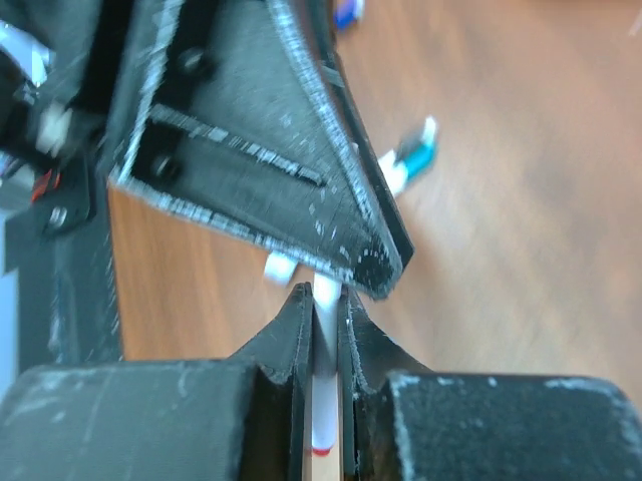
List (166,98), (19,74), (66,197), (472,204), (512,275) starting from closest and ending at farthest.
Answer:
(166,98) → (512,275) → (472,204) → (19,74) → (66,197)

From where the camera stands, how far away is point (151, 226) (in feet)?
1.23

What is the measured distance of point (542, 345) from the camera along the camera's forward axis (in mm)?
254

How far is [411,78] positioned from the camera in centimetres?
34.0

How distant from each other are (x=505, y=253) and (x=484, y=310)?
4.3 cm

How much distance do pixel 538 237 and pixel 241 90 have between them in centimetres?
24.6

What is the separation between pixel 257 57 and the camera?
0.10 meters

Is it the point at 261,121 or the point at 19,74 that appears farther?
the point at 19,74

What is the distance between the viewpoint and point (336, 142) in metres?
0.10

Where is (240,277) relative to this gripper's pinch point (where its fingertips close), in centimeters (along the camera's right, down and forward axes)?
(-7.3, 0.7, 18.2)

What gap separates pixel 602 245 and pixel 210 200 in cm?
26.8

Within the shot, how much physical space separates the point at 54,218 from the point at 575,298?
18.43 inches

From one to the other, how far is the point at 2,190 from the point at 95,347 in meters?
0.23

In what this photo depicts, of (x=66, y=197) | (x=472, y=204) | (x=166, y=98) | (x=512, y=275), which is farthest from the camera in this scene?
(x=66, y=197)

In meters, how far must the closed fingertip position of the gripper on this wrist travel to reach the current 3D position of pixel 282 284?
0.17

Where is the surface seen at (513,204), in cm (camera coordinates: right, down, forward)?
(13.4, -3.0, 28.5)

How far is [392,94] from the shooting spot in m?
0.34

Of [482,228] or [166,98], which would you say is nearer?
[166,98]

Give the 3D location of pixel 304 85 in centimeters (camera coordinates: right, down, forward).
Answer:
(-0.6, -4.0, 9.7)

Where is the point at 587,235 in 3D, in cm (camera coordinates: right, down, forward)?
(17.5, -0.7, 26.5)

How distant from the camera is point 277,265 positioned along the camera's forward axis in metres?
0.31

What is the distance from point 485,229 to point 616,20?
19.9 cm

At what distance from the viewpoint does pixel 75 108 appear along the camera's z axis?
0.09 meters

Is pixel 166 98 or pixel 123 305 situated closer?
pixel 166 98

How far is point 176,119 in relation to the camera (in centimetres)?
9.3

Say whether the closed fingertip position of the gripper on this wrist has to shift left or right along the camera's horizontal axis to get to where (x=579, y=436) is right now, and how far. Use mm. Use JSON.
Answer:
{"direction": "right", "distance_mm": 21}

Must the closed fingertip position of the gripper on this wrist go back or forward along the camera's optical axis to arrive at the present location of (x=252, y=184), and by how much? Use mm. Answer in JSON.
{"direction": "back", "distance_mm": 50}
